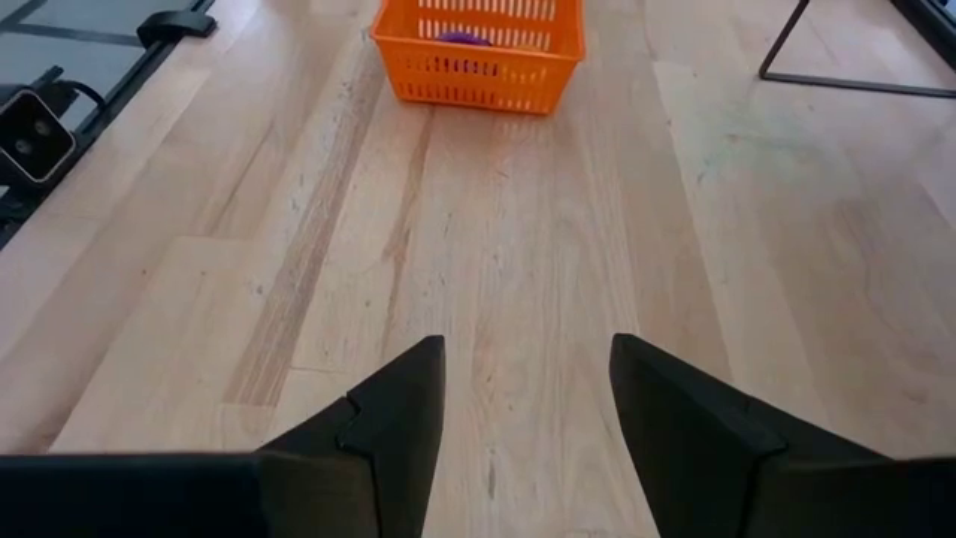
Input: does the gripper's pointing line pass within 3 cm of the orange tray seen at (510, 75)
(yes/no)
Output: no
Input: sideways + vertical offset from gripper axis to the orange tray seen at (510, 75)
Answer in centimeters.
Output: 1.0 cm to the right and 6.6 cm up
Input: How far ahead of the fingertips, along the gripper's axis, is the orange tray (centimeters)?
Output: 28.2 cm
